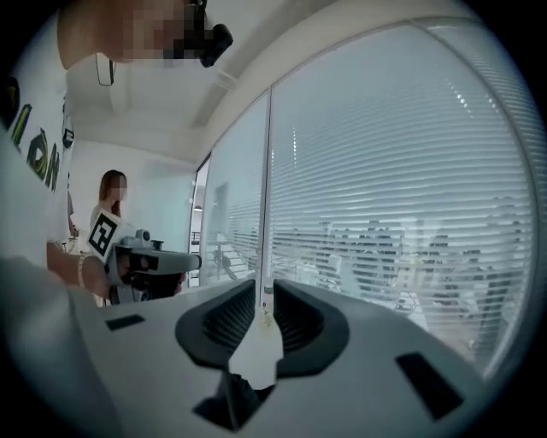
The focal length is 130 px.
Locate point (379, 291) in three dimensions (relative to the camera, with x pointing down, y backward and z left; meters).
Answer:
(0.242, -0.318, -0.347)

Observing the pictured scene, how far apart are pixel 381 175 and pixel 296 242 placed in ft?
1.42

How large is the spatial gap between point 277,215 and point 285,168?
25.3 cm

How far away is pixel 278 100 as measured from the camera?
775mm

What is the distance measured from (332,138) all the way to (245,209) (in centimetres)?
66.2

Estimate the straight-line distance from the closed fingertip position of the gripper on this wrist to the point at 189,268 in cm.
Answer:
13.2

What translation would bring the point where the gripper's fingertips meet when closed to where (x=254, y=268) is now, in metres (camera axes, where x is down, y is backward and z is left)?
(0.250, -0.630, 0.110)

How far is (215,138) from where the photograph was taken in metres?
1.53

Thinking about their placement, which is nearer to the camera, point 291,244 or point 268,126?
point 291,244

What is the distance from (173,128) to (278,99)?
246.0cm

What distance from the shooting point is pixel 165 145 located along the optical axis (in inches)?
73.16

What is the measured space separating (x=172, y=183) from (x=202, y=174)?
0.59 meters

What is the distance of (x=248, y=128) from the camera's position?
1003 millimetres

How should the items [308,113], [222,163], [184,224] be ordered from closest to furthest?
[308,113] < [222,163] < [184,224]

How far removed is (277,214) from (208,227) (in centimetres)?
98.5

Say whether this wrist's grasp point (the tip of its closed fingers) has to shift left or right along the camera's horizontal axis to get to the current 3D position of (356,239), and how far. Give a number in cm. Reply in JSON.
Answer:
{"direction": "right", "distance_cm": 29.7}

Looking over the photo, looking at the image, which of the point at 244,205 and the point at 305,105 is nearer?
the point at 305,105

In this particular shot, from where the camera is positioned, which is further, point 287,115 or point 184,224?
point 184,224

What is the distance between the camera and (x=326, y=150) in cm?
51.3

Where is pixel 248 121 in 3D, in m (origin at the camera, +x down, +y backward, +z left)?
(-0.894, -1.024, 0.237)

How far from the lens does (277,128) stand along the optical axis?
744 mm

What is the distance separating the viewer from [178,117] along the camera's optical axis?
5.582 ft

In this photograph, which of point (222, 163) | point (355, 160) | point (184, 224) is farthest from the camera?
point (184, 224)

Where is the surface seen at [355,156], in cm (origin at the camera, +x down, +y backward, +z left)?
(-23.4, -42.5, -31.4)

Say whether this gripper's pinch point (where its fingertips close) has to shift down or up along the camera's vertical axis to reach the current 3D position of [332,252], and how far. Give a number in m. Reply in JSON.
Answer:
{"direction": "down", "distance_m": 0.081}

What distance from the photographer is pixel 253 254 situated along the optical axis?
758mm

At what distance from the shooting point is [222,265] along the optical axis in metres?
1.01
